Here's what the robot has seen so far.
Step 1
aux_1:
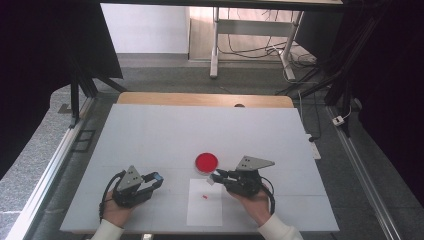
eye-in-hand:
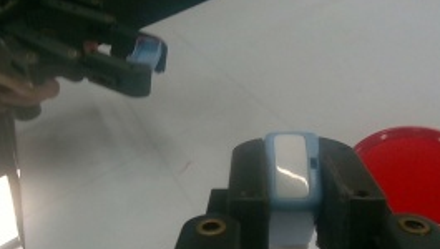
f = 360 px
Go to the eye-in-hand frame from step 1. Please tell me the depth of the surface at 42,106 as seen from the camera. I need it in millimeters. roughly 401 mm
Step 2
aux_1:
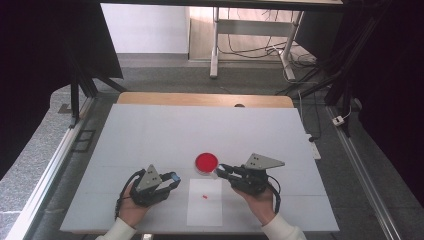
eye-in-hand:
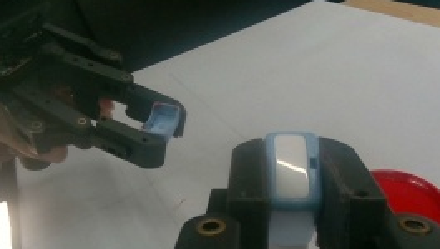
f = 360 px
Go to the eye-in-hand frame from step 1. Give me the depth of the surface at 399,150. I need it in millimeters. roughly 204 mm
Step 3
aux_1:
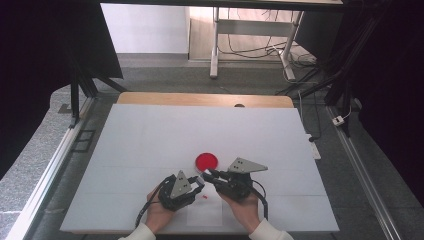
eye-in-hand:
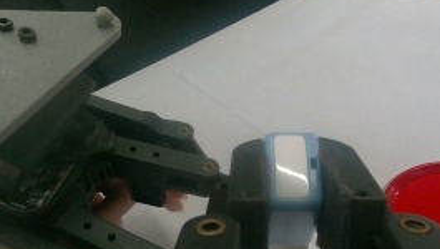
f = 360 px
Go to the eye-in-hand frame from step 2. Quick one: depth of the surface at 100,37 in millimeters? roughly 1165 mm
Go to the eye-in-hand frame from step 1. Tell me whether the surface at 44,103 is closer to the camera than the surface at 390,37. no
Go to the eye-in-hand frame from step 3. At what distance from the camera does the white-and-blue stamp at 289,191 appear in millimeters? roughly 80 mm
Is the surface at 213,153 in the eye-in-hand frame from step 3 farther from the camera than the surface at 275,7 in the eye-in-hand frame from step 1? no
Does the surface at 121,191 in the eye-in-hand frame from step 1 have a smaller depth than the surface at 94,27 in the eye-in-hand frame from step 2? yes
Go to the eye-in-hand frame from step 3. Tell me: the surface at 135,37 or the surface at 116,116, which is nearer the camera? the surface at 116,116
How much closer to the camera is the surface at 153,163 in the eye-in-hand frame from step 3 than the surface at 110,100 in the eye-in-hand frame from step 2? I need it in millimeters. 98 mm
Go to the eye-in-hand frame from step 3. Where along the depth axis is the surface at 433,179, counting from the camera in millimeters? roughly 200 mm
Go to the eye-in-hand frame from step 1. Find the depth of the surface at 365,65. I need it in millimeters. roughly 302 mm
